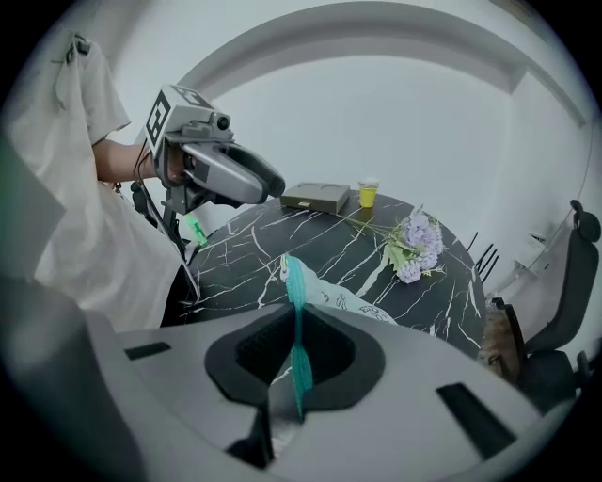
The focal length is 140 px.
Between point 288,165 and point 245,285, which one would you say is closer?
point 245,285

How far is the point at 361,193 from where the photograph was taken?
479mm

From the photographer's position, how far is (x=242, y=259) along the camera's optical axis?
346 mm

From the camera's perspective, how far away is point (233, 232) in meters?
0.456

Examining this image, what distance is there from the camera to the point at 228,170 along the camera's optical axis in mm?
112

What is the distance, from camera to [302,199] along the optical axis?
50.8 centimetres

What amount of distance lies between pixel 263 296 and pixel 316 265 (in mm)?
128

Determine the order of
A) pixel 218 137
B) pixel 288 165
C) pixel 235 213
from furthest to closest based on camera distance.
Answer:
pixel 235 213 > pixel 288 165 > pixel 218 137

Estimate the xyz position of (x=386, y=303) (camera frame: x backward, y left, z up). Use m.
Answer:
(-0.213, -0.147, -0.117)

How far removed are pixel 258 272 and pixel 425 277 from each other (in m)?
0.360

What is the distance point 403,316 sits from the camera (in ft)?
0.614

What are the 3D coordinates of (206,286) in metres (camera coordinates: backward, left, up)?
(-0.281, 0.217, -0.115)

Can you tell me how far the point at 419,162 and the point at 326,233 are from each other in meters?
0.542

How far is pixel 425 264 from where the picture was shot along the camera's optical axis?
21.0 centimetres

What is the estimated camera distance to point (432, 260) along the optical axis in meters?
0.204

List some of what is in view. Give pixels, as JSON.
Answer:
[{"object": "pale printed fabric pouch", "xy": [349, 301]}]

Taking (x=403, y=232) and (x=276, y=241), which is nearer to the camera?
(x=403, y=232)

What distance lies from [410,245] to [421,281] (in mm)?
79
